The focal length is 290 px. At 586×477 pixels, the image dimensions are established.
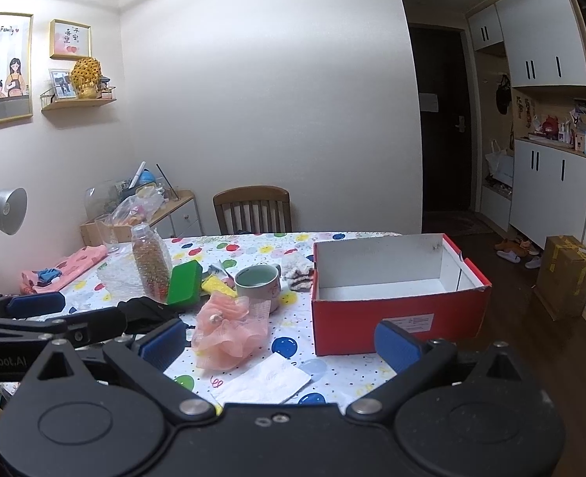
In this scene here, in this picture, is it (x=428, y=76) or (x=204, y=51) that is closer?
(x=204, y=51)

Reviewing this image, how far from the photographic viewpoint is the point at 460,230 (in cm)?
250.1

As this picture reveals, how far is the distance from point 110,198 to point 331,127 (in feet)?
3.818

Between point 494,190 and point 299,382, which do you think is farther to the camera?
point 494,190

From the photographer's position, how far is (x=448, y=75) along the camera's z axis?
2.431 m

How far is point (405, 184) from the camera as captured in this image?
1461 mm

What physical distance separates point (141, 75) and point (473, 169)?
3184 mm

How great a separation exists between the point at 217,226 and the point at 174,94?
820 mm

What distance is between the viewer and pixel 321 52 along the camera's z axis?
1.251 metres

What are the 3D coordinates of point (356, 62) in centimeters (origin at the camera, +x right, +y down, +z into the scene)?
(32.5, -88.5, 125.1)

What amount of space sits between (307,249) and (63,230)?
1.061m

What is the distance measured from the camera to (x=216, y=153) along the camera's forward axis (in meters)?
1.509

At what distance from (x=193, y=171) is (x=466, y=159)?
2.779m

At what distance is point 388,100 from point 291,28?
61.9 cm

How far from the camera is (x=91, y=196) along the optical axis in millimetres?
1082

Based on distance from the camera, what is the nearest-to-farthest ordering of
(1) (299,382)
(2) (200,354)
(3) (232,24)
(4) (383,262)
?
1. (1) (299,382)
2. (2) (200,354)
3. (4) (383,262)
4. (3) (232,24)

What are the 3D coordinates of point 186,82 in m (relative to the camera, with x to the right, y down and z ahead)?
(-0.570, -0.867, 1.364)

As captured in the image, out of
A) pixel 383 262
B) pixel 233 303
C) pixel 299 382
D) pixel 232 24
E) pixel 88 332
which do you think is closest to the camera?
pixel 88 332

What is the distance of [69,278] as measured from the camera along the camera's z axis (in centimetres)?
78.3

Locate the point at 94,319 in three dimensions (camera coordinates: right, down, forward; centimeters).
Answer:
(-10.8, 4.3, 12.9)

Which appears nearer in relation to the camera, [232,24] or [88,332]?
[88,332]

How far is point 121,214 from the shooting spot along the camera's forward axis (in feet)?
3.733

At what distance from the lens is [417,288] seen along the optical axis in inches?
22.14
